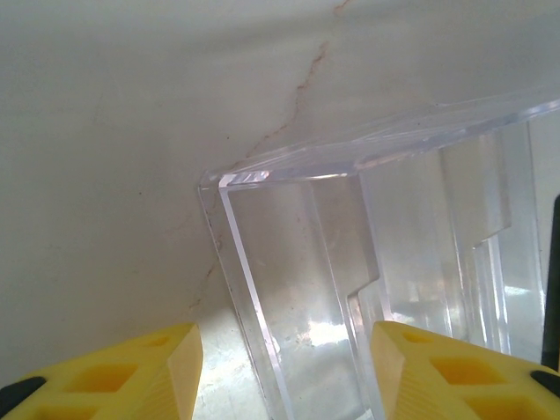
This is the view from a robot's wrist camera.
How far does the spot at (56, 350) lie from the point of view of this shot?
8.6 centimeters
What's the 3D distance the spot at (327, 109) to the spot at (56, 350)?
10.2 centimeters
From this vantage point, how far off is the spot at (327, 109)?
11.2 centimeters
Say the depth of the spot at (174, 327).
8.6 centimeters
